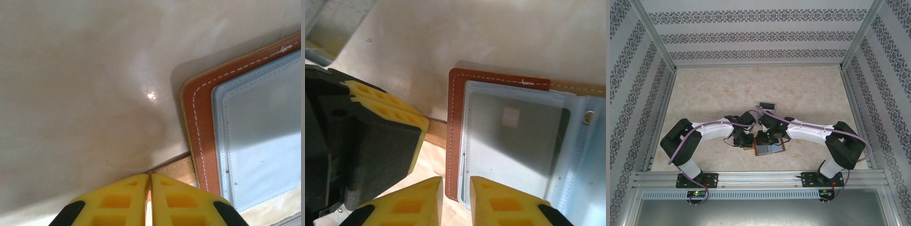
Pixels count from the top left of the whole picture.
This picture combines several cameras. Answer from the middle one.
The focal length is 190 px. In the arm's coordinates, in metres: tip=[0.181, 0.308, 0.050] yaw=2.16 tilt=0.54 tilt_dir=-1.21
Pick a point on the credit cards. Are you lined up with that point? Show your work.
Credit cards: at (516, 142)
Where the gripper would land: (481, 155)
Error right in the image ≈ 0.021 m
Error up in the image ≈ 0.015 m
Image right, in the arm's axes = (cos(yaw), sin(yaw)) = (cos(2.16), sin(2.16)) = (-0.556, 0.831)
Image up, in the arm's axes = (-sin(yaw), cos(yaw)) = (-0.831, -0.556)
Move = error right * image right + error up * image up = 0.021 * (-0.556, 0.831) + 0.015 * (-0.831, -0.556) = (-0.024, 0.009) m
Target = tip + move = (0.181, 0.308) + (-0.024, 0.009) = (0.157, 0.317) m
Length of the move = sqrt((-0.024)^2 + 0.009^2) = 0.026 m
Lined up (within 0.02 m)? 0.026 >= 0.02, so no
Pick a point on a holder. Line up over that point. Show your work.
Holder: at (454, 118)
Where the gripper would land: (481, 155)
Error right in the image ≈ -0.021 m
Error up in the image ≈ 0.021 m
Image right, in the arm's axes = (cos(yaw), sin(yaw)) = (cos(2.16), sin(2.16)) = (-0.556, 0.831)
Image up, in the arm's axes = (-sin(yaw), cos(yaw)) = (-0.831, -0.556)
Move = error right * image right + error up * image up = -0.021 * (-0.556, 0.831) + 0.021 * (-0.831, -0.556) = (-0.006, -0.029) m
Target = tip + move = (0.181, 0.308) + (-0.006, -0.029) = (0.175, 0.279) m
Length of the move = sqrt((-0.006)^2 + (-0.029)^2) = 0.030 m
Lined up to begin with (within 0.02 m)? 0.030 >= 0.02, so no
